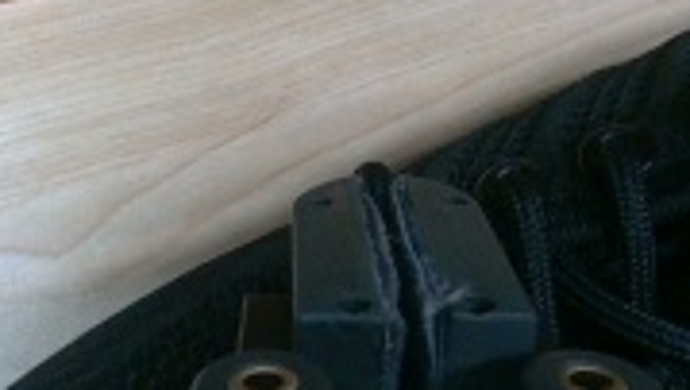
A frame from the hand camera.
1. Depth to point [132, 260], please.
Along the camera's viewing axis, point [132, 260] is 7.1 inches out.
2. what depth is point [267, 376] at
Point [267, 376] sits 3.0 inches from the camera.
3. I need to know: is point [152, 79] over 17 inches from the camera? True or false?
False.
4. Taking depth into account, what's the distance between point [495, 63] and point [132, 260]?
Point [132, 260] lies at a distance from point [495, 63] of about 4.2 inches.
